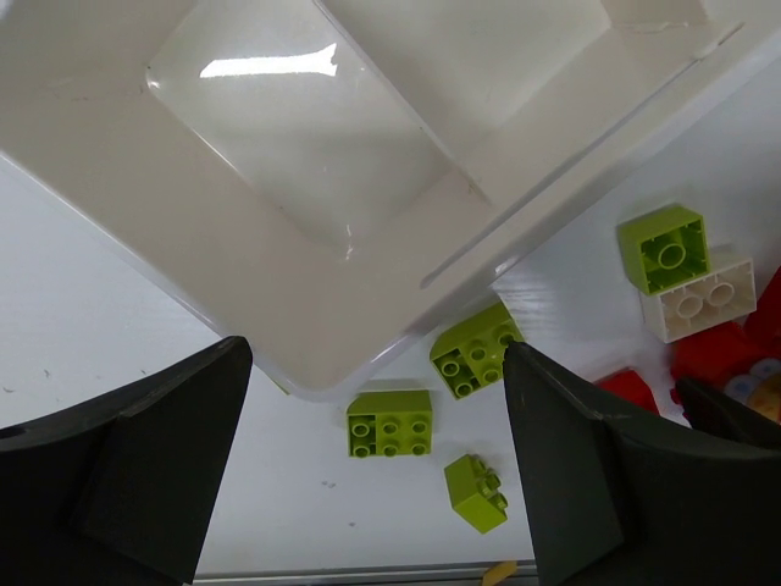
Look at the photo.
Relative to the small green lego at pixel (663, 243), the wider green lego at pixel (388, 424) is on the left in the image.
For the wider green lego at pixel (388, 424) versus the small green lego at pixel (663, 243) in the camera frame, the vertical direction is down.
